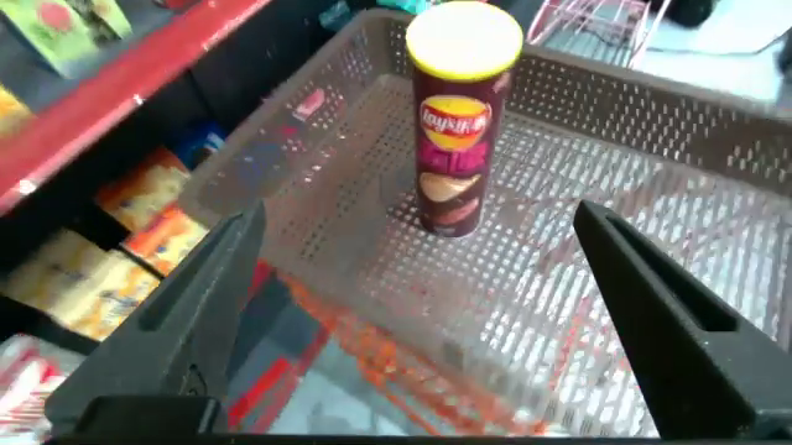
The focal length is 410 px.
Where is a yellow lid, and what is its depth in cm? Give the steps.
Pixel: (465, 37)
Edge pixels: (406, 41), (522, 41)
Apparent span = 522 − 406 = 116 px
True span ≈ 6.7 cm
Distance = focal length × true span / apparent span = 410 × 6.7 / 116 = 23.7 cm
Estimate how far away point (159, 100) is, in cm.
62.8
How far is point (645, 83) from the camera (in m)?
0.394
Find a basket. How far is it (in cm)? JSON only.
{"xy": [477, 307], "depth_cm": 36.9}
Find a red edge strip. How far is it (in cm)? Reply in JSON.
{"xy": [83, 115], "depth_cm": 34.8}
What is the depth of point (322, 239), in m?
0.408
